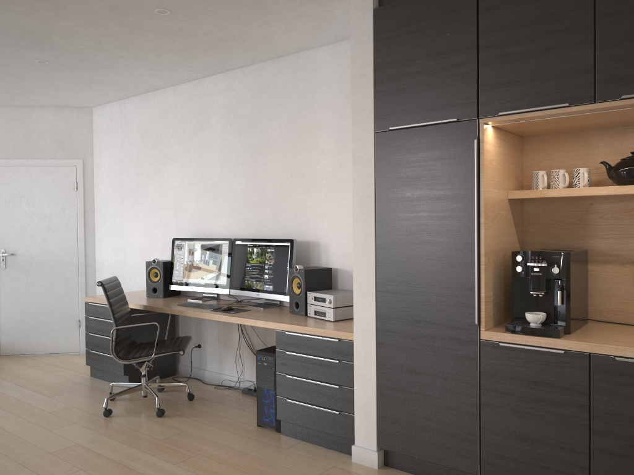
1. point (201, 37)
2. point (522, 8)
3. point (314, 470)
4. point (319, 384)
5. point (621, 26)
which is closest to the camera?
point (621, 26)

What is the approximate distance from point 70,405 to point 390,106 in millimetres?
3336

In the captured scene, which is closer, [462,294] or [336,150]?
[462,294]

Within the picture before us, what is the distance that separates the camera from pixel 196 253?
15.6 ft

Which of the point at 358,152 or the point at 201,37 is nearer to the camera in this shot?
the point at 358,152

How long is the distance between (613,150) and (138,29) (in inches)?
118

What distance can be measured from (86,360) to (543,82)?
4.45 metres

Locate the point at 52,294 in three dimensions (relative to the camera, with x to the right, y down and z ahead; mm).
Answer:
(-2886, 625, 5987)

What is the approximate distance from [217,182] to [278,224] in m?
0.81

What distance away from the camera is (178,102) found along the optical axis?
508 centimetres

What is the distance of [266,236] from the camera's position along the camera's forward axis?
443 centimetres

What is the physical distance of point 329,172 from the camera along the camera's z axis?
4.02 meters

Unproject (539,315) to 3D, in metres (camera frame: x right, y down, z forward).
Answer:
(1.06, 0.37, 2.61)

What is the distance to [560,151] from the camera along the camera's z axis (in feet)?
9.94

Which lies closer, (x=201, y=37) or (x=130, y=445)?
(x=130, y=445)

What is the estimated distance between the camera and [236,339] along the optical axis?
4673 mm

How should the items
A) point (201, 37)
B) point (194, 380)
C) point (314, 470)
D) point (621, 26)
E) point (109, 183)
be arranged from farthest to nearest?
1. point (109, 183)
2. point (194, 380)
3. point (201, 37)
4. point (314, 470)
5. point (621, 26)

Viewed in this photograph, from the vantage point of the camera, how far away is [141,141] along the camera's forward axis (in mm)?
5458

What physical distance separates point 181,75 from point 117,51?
734 millimetres

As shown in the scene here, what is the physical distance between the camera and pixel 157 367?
4.95 metres

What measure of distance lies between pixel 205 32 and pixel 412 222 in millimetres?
1978

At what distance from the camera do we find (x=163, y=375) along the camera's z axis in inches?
197

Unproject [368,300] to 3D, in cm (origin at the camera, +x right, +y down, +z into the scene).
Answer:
(29, 36, 313)
